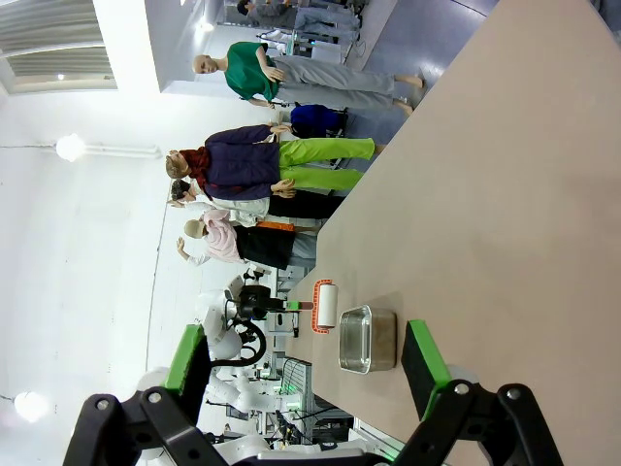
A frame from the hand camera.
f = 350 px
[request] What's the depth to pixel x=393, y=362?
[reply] 595 millimeters
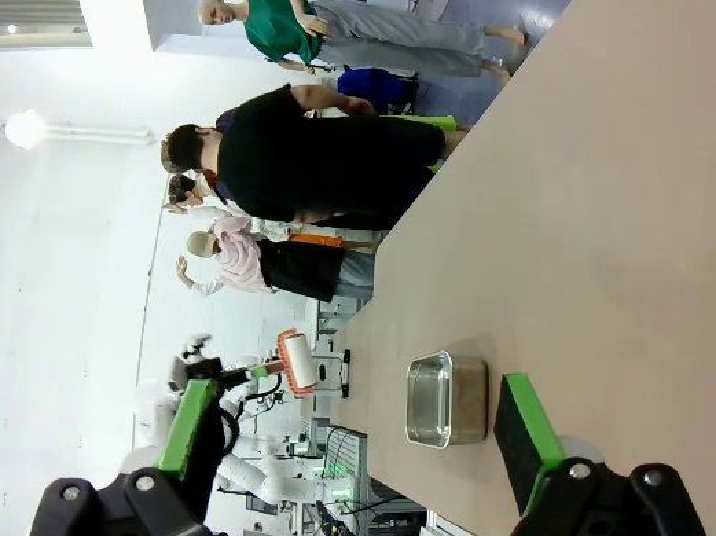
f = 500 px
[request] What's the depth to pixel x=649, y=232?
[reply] 359 millimeters
